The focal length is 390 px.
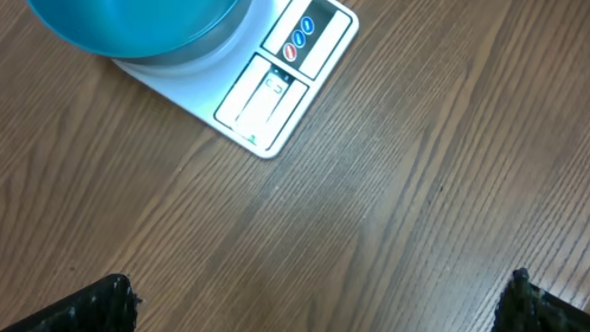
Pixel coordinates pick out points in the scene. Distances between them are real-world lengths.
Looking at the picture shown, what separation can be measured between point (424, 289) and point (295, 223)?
12.3 cm

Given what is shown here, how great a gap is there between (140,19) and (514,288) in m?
0.33

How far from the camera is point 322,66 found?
33.2 centimetres

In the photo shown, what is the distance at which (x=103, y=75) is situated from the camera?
1.190 feet

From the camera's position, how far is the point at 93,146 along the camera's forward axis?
356 millimetres

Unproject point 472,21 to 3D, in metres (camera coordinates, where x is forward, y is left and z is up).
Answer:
(0.342, -0.164, 0.133)

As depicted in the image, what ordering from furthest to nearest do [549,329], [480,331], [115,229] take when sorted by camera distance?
[115,229] → [480,331] → [549,329]

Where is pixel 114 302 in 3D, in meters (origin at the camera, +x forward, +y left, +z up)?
(0.090, 0.041, -0.031)

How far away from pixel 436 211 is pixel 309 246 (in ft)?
0.37

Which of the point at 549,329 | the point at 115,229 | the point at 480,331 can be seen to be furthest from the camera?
the point at 115,229

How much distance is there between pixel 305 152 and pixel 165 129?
0.13 m

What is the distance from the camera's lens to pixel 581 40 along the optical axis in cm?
33.2

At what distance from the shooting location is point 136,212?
0.35 meters

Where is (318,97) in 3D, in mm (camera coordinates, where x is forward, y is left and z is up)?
(345, -21, 61)

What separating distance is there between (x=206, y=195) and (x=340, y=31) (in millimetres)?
185

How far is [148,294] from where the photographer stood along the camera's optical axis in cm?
33.7

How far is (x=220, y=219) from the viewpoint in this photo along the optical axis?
339mm

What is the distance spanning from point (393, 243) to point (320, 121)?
0.407 feet

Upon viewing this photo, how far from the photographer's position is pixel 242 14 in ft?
0.93

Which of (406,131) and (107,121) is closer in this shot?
(406,131)

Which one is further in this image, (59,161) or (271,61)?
(59,161)

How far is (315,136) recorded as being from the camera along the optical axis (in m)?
0.34
